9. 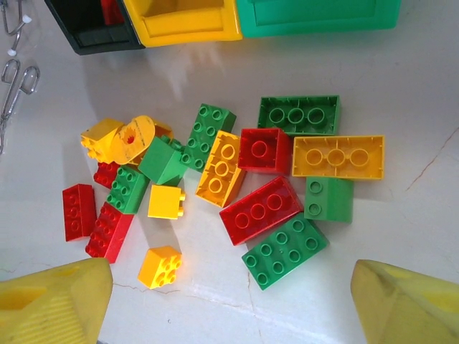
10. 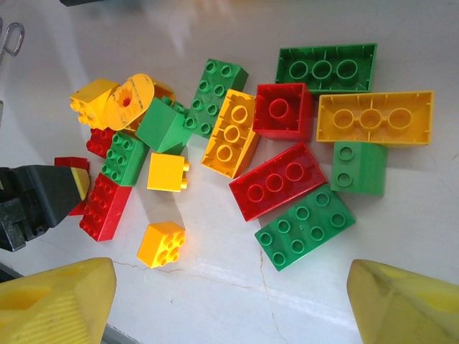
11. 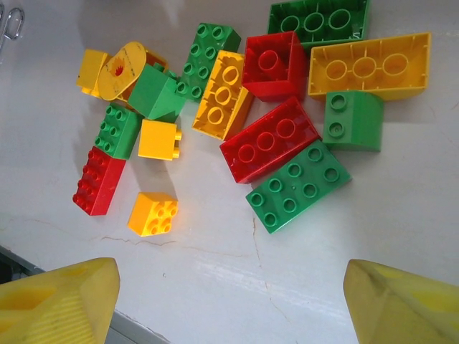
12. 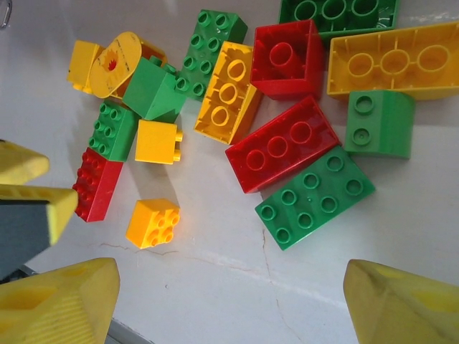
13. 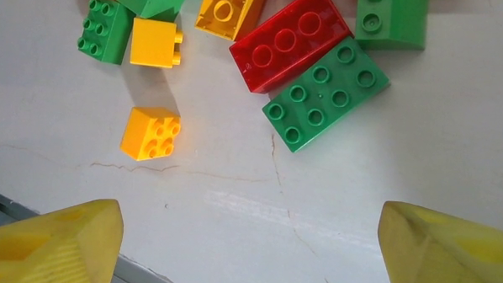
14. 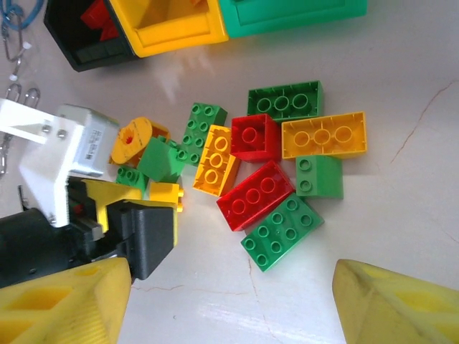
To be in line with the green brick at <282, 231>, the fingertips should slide 4.1cm to the right.
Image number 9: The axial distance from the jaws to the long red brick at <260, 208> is 12.5cm.
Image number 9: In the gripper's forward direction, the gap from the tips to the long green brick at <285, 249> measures 10.0cm.
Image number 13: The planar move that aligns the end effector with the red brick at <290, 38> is 2.2cm to the right and 1.9cm up.
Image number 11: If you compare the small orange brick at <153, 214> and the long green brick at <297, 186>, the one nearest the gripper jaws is the long green brick.
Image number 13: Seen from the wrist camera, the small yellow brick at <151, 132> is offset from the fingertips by 6.6cm to the left.
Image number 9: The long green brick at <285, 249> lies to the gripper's right.
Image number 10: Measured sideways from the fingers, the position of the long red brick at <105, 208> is 12.4cm to the left.
